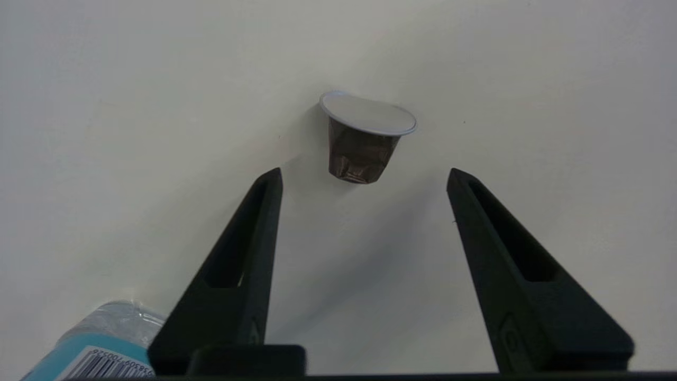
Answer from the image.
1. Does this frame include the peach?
No.
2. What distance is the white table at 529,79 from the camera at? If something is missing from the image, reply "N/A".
5.6 inches.
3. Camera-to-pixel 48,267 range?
6.0 inches.
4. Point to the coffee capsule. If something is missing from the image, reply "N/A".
365,143
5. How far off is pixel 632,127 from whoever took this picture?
5.9 inches.
